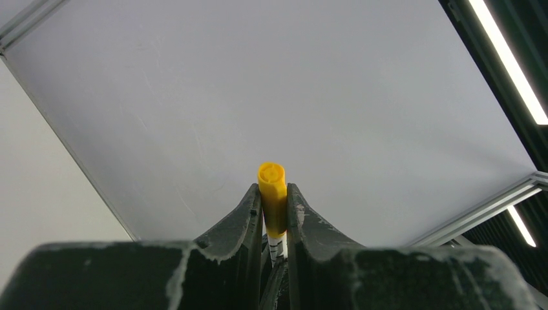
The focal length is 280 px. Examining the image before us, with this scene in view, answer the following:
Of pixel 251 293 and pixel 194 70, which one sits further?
pixel 194 70

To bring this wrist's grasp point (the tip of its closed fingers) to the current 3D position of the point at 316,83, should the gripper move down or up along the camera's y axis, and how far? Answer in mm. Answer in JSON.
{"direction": "up", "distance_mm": 196}

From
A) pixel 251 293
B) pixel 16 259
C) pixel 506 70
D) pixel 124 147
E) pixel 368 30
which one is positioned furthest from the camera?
pixel 506 70

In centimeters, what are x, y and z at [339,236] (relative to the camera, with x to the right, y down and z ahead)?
(1.8, 2.3, 8.1)

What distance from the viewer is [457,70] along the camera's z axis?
2.176ft

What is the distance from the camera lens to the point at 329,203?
726 mm

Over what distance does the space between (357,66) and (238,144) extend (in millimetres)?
352

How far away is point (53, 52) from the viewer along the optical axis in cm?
71.0

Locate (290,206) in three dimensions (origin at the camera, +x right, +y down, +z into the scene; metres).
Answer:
(0.005, 0.020, 0.110)

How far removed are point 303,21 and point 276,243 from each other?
639mm

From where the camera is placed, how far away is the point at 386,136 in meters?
0.69

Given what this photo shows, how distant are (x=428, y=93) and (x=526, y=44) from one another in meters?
1.98

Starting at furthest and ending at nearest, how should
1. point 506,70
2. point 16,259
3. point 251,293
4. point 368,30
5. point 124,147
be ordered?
1. point 506,70
2. point 124,147
3. point 368,30
4. point 16,259
5. point 251,293

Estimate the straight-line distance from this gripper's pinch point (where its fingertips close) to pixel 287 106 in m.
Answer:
0.57

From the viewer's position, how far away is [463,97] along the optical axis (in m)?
0.67

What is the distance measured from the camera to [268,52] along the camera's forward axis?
682mm

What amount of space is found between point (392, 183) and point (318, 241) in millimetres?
693

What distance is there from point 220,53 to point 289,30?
17.9 centimetres

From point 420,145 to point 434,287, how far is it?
0.74 meters

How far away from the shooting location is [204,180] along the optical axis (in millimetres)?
734

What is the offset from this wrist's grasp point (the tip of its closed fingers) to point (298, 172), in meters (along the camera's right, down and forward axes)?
(0.054, 0.023, 0.569)

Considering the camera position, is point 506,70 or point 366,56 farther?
point 506,70

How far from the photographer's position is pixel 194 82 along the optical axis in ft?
2.30

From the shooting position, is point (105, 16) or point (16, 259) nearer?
point (16, 259)

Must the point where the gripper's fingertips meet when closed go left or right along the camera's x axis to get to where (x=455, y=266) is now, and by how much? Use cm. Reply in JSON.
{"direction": "right", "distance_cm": 2.2}

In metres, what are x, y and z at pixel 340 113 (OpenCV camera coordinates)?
(0.154, -0.105, 0.692)

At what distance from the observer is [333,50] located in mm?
673
